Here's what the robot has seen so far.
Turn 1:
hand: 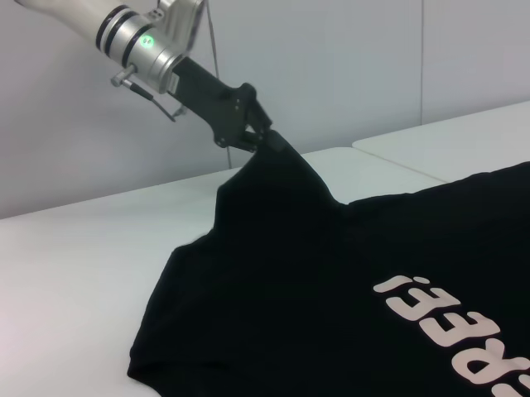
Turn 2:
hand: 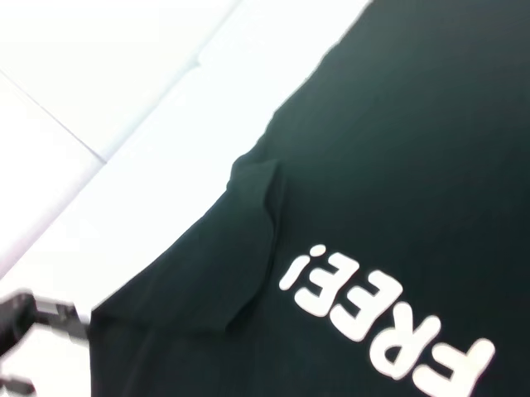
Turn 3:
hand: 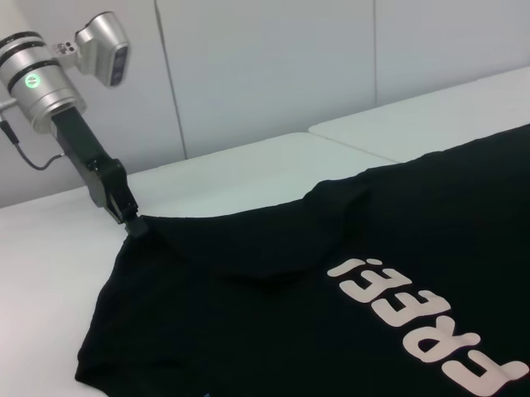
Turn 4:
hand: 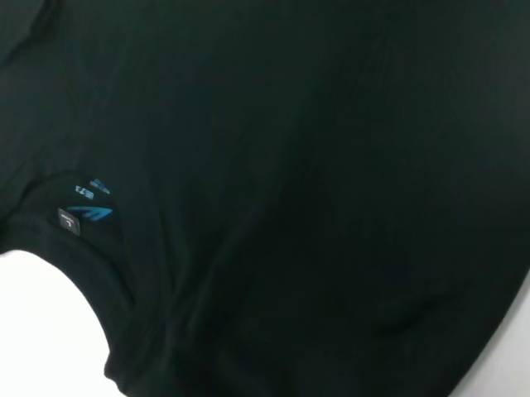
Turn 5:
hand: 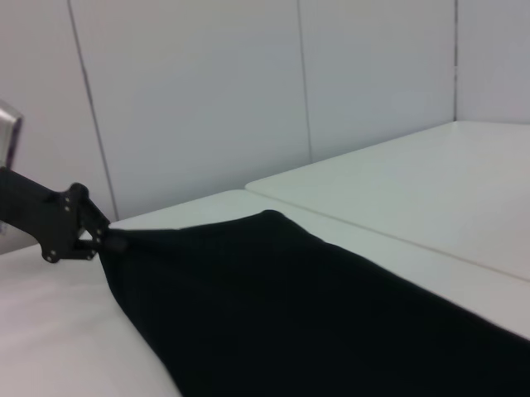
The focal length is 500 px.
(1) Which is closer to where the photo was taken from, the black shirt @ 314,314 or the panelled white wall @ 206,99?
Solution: The black shirt
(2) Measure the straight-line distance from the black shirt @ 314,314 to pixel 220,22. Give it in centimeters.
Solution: 56.5 cm
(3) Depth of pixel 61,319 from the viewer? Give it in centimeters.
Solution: 49.1 cm
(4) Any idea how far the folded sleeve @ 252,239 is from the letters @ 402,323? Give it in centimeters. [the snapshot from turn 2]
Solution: 17.3 cm
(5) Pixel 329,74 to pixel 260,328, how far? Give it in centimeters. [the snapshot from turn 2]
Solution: 31.9 cm
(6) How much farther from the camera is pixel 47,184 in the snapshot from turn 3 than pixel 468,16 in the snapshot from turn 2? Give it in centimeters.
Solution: 25.1 cm
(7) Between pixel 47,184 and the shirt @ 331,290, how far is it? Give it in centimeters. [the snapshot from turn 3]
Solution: 53.2 cm
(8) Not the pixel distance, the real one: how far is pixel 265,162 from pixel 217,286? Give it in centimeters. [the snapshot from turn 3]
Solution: 33.8 cm
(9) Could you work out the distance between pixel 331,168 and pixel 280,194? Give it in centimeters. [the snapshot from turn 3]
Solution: 10.4 cm
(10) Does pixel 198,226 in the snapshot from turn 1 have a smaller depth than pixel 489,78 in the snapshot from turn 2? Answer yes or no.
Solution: No
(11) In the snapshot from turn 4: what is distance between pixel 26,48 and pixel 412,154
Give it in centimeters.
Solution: 30.3 cm
